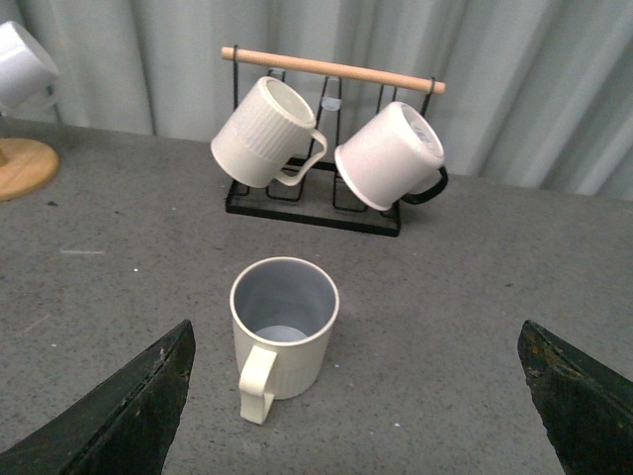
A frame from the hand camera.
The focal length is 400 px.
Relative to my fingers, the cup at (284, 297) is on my left.
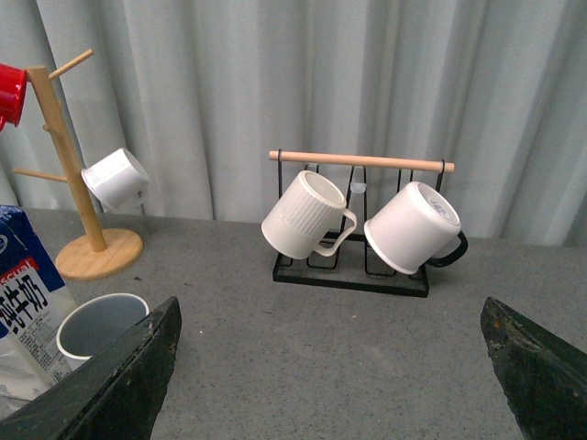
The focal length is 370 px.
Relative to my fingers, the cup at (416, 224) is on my right.
